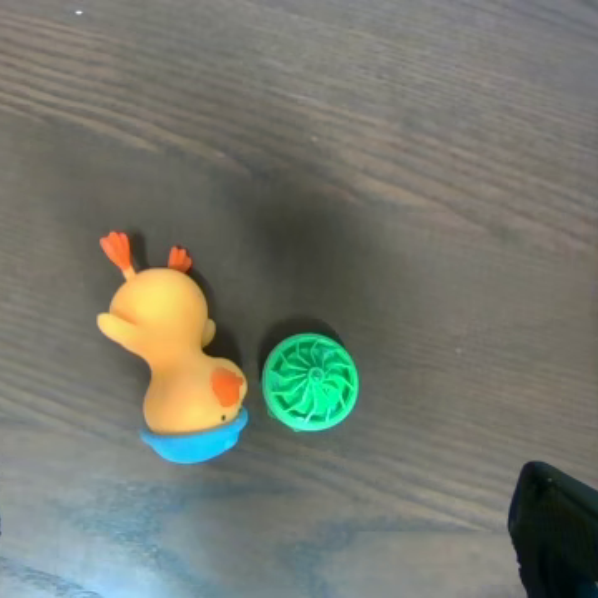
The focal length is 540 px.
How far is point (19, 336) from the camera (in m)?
0.304
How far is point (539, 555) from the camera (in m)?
0.090
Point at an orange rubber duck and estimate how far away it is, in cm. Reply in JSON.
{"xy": [155, 323], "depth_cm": 26.8}
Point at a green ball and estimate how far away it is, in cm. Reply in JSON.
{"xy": [311, 379], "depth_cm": 28.1}
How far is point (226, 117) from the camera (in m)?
0.361
